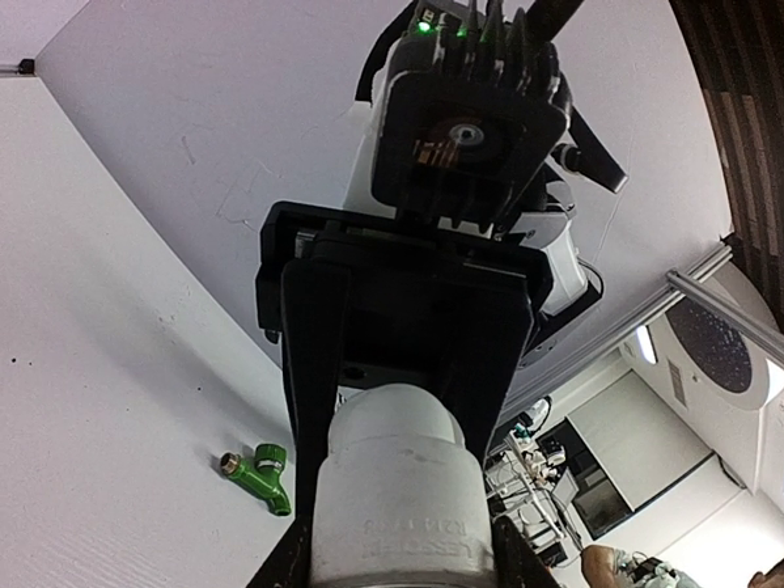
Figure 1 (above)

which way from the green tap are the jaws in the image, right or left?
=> Right.
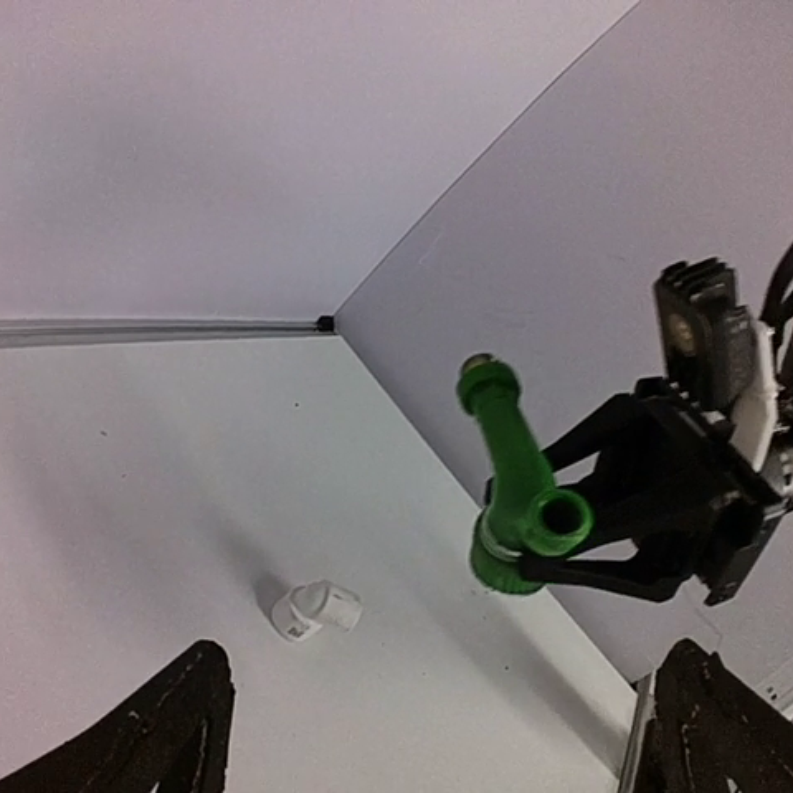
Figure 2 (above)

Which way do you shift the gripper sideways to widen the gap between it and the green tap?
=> Left.
